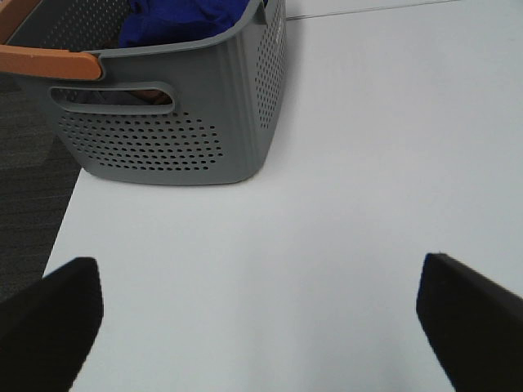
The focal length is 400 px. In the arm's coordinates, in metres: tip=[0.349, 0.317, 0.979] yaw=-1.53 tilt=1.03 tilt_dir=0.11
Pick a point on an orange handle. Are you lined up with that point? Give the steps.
Orange handle: at (47, 63)
Going straight down, the gripper lands: below the picture
Offset right in the picture ≈ -0.185 m
Offset up in the picture ≈ 0.235 m
Picture right, in the arm's axes = (cos(yaw), sin(yaw)) = (cos(-1.53), sin(-1.53)) = (0.041, -0.999)
Picture up, in the arm's axes = (-sin(yaw), cos(yaw)) = (0.999, 0.041)
Move = offset right * picture right + offset up * picture up = -0.185 * (0.041, -0.999) + 0.235 * (0.999, 0.041) = (0.227, 0.194) m
New position = tip + move = (0.349, 0.317) + (0.227, 0.194) = (0.576, 0.511) m
Length of the move = sqrt(0.227^2 + 0.194^2) = 0.299 m
Lined up (within 0.02 m)? 0.299 >= 0.02, so no
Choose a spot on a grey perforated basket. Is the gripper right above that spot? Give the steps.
Grey perforated basket: at (207, 138)
Going straight down, the gripper lands: below the picture
Offset right in the picture ≈ -0.070 m
Offset up in the picture ≈ 0.232 m
Picture right, in the arm's axes = (cos(yaw), sin(yaw)) = (cos(-1.53), sin(-1.53)) = (0.041, -0.999)
Picture up, in the arm's axes = (-sin(yaw), cos(yaw)) = (0.999, 0.041)
Move = offset right * picture right + offset up * picture up = -0.070 * (0.041, -0.999) + 0.232 * (0.999, 0.041) = (0.229, 0.079) m
New position = tip + move = (0.349, 0.317) + (0.229, 0.079) = (0.578, 0.396) m
Length of the move = sqrt(0.229^2 + 0.079^2) = 0.242 m
Lined up (within 0.02 m)? 0.242 >= 0.02, so no
